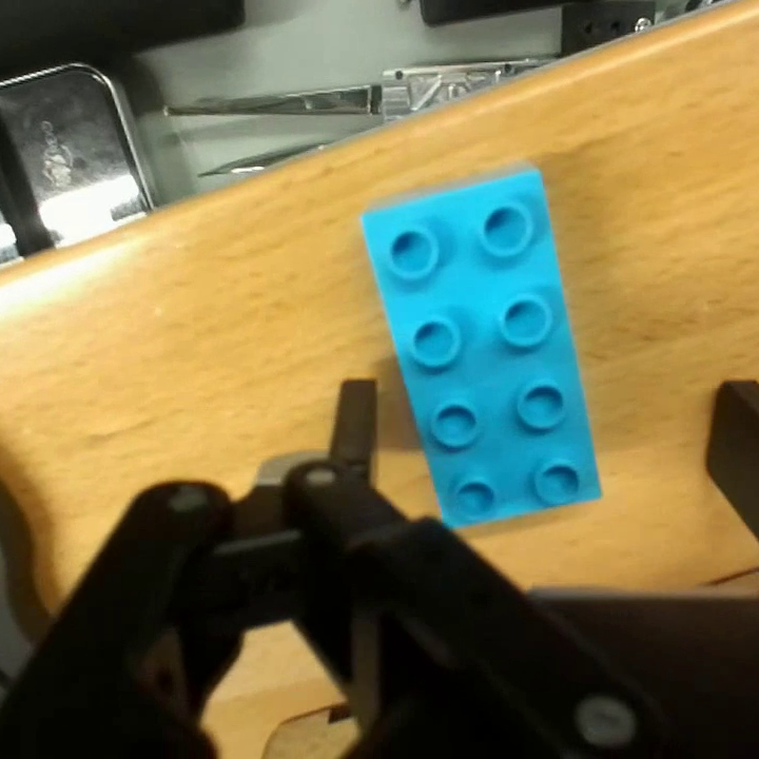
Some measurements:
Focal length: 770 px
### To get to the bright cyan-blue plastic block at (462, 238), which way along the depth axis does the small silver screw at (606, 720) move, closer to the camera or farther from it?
farther

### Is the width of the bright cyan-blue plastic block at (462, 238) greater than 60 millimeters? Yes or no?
no

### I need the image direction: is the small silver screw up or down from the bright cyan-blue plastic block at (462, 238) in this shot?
down

